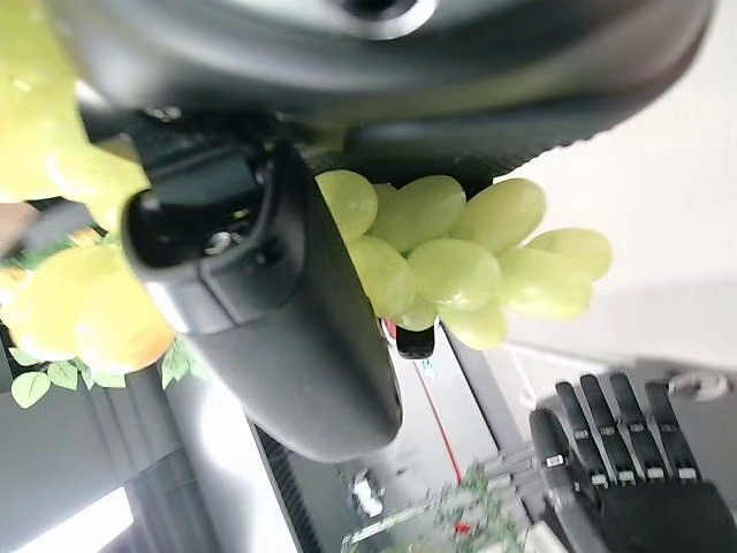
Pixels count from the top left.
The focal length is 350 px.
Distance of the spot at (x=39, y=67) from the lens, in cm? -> About 7.7 centimetres.
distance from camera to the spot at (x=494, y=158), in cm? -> About 7.7 centimetres.
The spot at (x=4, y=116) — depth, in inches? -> About 3.6 inches.
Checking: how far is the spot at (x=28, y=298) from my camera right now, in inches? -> About 3.4 inches.
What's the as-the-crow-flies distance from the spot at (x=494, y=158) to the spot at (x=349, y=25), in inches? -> About 1.9 inches.
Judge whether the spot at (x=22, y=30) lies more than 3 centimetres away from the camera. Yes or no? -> Yes.
